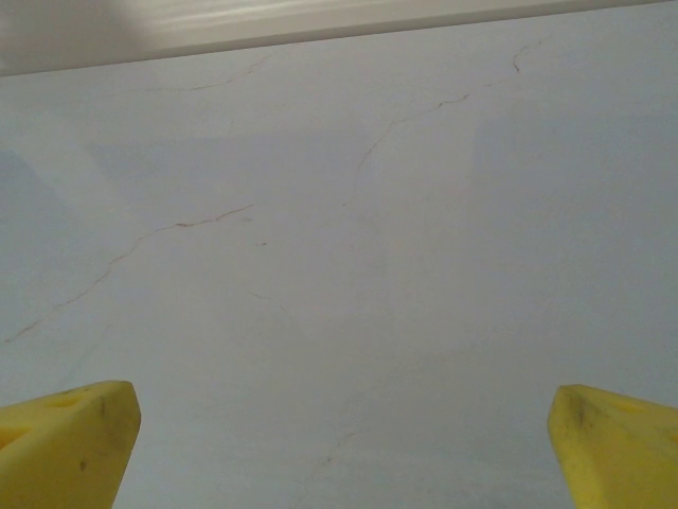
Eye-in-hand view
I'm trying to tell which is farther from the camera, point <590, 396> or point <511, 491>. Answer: point <511, 491>
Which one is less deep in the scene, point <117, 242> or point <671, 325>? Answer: point <671, 325>
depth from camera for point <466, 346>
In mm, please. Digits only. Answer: 173
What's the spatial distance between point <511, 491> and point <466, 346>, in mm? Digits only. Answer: 54
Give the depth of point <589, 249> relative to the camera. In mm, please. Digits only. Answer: 191
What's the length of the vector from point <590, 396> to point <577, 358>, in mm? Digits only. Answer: 91
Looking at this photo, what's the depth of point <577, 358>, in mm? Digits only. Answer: 161
